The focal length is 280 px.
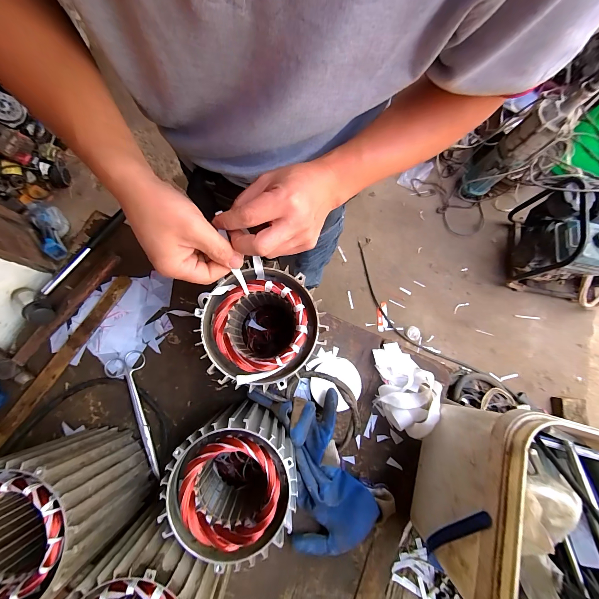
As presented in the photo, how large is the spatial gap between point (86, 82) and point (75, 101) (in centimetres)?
2.5

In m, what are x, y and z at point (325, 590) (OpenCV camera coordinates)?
(0.036, 0.393, 0.372)

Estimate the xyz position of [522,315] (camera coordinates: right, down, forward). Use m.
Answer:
(1.082, 0.080, 1.335)

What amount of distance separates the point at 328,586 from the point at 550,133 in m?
1.352

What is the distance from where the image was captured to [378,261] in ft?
4.374

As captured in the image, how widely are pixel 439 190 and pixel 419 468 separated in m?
1.372

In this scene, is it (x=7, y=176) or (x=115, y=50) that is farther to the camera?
(x=7, y=176)

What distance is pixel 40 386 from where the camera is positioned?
1.375 ft

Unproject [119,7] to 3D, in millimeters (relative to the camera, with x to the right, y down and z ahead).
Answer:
(-134, -216, 204)

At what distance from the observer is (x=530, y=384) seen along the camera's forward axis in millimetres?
1233

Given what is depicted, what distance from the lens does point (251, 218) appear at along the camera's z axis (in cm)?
25.2

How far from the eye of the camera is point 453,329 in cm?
130.4

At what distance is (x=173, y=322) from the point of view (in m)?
0.458

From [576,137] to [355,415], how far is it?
5.031ft

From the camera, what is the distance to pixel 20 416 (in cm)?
41.0

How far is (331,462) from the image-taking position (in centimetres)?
36.4

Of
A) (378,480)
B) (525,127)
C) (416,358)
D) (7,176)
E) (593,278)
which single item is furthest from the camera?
(593,278)

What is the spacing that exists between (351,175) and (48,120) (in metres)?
0.279

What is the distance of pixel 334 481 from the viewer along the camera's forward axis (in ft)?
1.284

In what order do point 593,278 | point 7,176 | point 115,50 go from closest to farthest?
point 115,50, point 7,176, point 593,278

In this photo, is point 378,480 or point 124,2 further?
point 378,480

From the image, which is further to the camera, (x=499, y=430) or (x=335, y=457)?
(x=335, y=457)

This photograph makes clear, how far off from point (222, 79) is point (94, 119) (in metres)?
0.116
